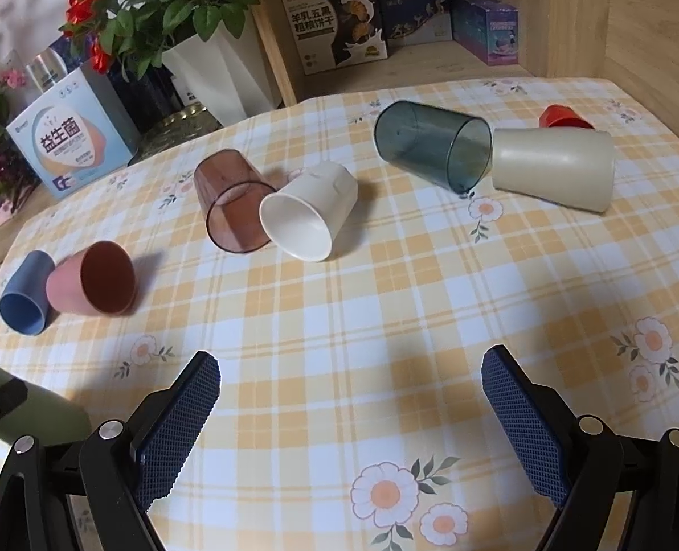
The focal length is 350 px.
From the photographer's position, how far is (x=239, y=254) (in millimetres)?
315

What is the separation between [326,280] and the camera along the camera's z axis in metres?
0.275

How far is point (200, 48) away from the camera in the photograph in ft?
1.262

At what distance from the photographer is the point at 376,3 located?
20.19 inches

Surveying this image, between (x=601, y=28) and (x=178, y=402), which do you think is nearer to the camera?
(x=178, y=402)

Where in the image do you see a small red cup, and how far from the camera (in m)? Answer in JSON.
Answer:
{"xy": [564, 116], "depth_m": 0.258}

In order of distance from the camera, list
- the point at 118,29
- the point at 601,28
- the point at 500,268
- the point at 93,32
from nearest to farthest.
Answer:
1. the point at 500,268
2. the point at 118,29
3. the point at 93,32
4. the point at 601,28

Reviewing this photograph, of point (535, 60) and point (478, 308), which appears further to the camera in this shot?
point (535, 60)

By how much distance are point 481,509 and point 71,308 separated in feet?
1.269

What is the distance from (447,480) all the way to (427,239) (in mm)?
180

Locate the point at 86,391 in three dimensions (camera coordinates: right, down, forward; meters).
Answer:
(-0.238, 0.112, 0.257)

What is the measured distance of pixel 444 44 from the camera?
613mm

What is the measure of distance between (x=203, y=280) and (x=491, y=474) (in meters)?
0.275

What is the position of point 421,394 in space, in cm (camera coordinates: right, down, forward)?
(5.0, 7.3, 20.4)

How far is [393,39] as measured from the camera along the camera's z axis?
627mm

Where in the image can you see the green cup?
[40,411]

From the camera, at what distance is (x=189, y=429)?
0.291ft

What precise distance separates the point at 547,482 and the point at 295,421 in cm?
17.3

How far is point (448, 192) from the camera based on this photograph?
304 mm
